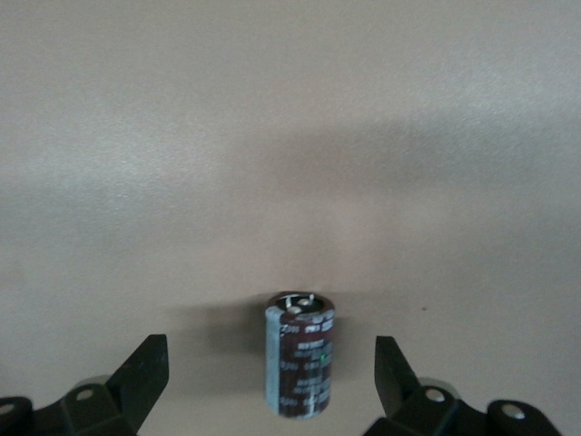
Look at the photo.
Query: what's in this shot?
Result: A dark can capacitor with a light stripe stands on a plain greyish-beige surface, with two black gripper fingers at the bottom corners.
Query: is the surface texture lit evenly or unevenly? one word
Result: Unevenly
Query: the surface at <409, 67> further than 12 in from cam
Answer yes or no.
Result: no
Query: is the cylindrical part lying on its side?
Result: No, it's standing upright with its terminals facing up.
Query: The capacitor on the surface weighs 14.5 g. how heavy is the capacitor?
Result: It weighs 14.5 g.
